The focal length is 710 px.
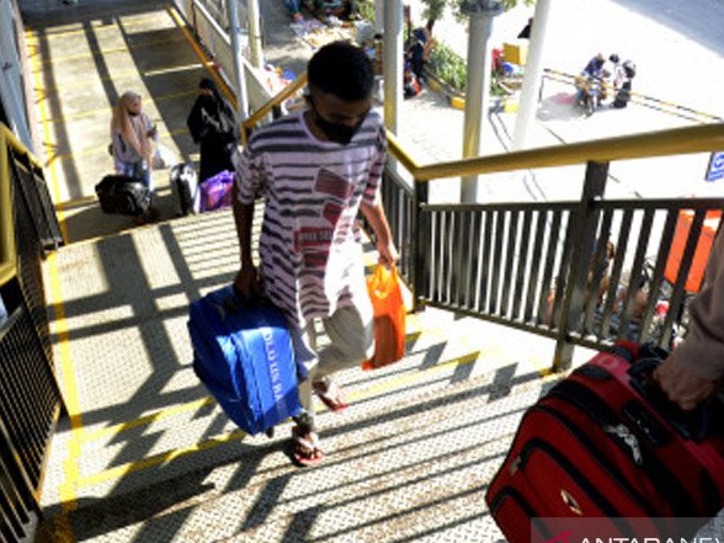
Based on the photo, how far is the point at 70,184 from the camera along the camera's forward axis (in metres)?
10.6

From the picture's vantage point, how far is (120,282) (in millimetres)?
4967

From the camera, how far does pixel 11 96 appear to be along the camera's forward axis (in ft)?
29.6

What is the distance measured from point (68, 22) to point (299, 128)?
16.6m

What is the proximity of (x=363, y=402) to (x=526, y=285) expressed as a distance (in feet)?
3.96

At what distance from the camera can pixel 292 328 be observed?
9.17 feet

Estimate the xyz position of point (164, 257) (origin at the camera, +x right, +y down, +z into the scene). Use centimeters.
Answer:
(-143, -10, 522)

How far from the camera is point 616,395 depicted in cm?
174

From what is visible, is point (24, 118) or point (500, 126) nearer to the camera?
point (24, 118)

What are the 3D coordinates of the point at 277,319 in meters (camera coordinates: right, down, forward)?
(-0.32, 0.18, 2.72)

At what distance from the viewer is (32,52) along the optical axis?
49.6 ft

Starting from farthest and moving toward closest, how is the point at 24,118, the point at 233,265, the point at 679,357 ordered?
the point at 24,118 → the point at 233,265 → the point at 679,357

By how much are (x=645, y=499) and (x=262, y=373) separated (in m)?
1.46

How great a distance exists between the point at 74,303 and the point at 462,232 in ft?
8.58

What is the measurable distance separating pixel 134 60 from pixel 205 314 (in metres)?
13.4

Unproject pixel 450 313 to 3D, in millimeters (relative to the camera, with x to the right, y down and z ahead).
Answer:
(614, 290, 4960)

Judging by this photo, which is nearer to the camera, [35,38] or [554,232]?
[554,232]

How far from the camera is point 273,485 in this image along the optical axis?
2903 millimetres

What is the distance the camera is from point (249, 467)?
10.1 feet

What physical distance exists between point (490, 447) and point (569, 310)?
82 centimetres

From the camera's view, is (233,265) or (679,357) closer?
(679,357)

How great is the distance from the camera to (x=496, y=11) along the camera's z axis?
446cm

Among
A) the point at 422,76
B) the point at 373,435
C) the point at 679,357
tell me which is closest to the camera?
the point at 679,357
